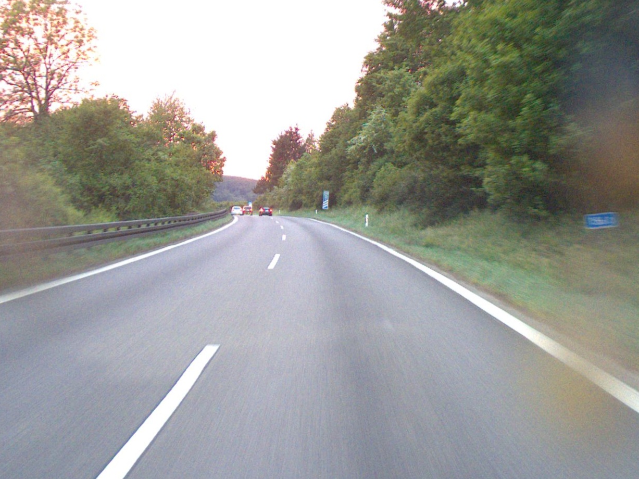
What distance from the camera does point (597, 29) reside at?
2358 cm

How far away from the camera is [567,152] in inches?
959

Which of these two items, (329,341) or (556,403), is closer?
(556,403)

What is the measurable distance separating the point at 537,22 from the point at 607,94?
16.0 ft

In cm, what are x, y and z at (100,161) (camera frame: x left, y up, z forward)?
(1462, 497, 5678)

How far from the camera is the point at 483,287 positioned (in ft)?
53.0

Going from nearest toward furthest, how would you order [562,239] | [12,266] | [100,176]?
[12,266], [562,239], [100,176]

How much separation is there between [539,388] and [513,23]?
18933mm

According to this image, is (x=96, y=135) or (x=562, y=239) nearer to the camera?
(x=562, y=239)

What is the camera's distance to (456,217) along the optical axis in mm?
40140

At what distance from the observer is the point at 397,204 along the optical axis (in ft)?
195

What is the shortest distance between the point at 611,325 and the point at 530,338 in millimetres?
965

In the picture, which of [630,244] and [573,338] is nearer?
[573,338]

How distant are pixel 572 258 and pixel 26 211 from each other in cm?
2919

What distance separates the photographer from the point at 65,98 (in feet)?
206

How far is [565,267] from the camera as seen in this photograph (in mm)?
17672

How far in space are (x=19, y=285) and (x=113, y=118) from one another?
144 ft

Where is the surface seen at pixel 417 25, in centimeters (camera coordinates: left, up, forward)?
(-501, 1042, 4248)

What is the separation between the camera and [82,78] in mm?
69791

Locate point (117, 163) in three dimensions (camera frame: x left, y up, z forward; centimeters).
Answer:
(1464, 528, 6162)

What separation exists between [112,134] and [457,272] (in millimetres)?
42524

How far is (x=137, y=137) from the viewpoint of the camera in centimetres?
6299

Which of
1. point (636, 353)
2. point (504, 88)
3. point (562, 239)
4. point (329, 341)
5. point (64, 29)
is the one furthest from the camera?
point (64, 29)
